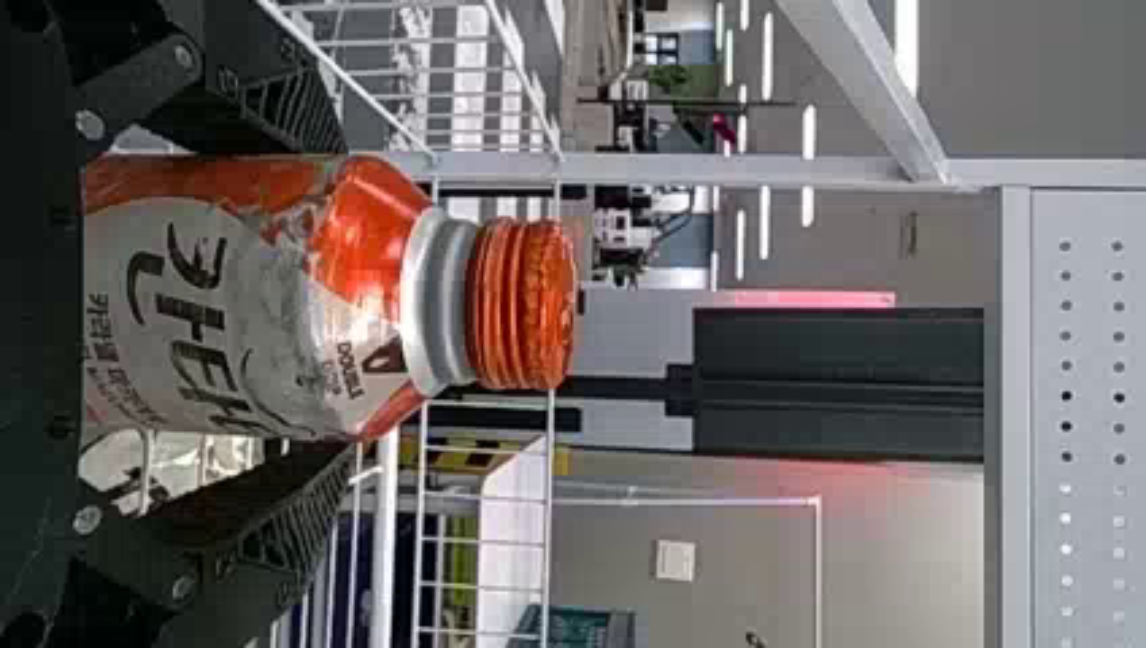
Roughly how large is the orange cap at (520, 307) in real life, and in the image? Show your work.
True size ≈ 3.6 cm
Endpoints: (520, 220), (520, 387)
Size in the image = 387 - 220 = 167 px
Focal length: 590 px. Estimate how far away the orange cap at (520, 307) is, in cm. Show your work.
Depth = focal length × true size / size in the image = 590 × 3.6 / 167 = 12.7 cm
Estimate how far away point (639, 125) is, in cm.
775.7
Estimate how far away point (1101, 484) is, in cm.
30.1
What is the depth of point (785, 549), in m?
1.846
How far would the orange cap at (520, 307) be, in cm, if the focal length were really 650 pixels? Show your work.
Depth = focal length × true size / size in the image = 650 × 3.6 / 167 = 14.0 cm
